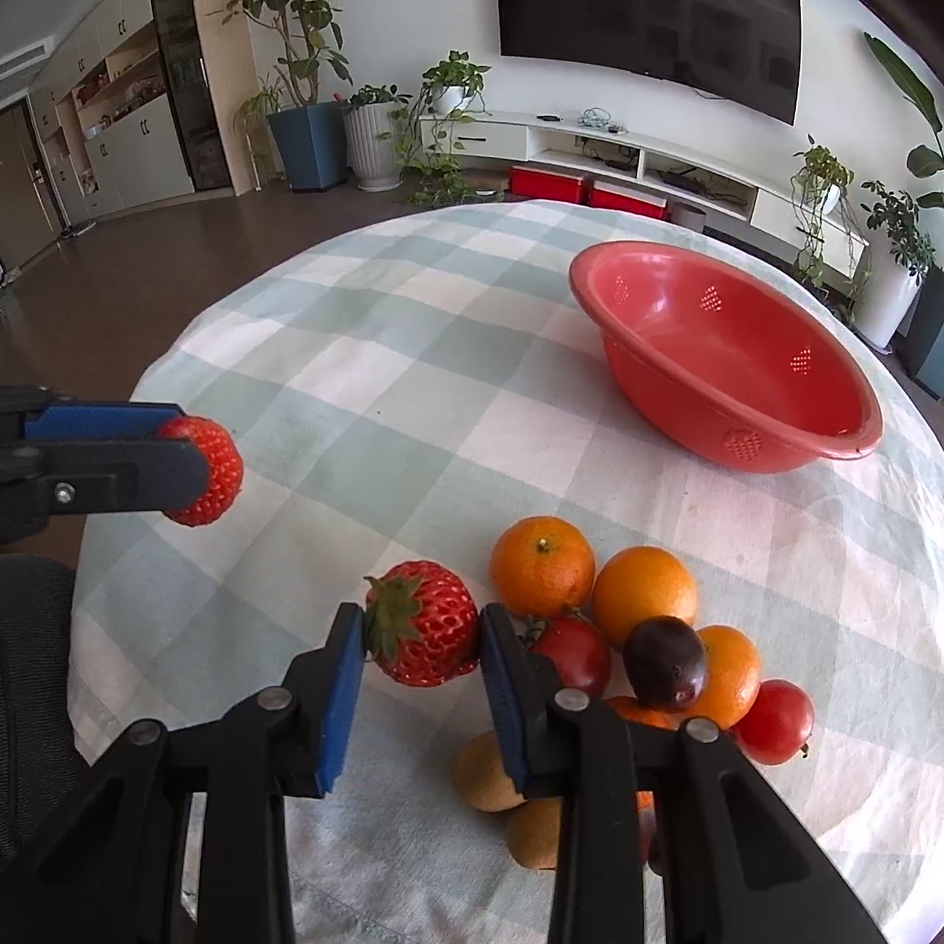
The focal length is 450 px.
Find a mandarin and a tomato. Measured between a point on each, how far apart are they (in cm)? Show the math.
Mandarin: pixel (542, 565), depth ≈ 14.1 cm
Tomato: pixel (575, 652), depth ≈ 12.7 cm
Difference across the image ≈ 2.7 cm
Depth difference = 14.1 - 12.7 = 1.4 cm
Total distance = √(difference across the image² + depth difference²) = √(2.7² + 1.4²) = 3.0 cm
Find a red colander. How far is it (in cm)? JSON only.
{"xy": [731, 364], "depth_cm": 23.5}
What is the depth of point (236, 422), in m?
0.229
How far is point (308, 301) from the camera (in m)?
0.296
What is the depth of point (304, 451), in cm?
21.3
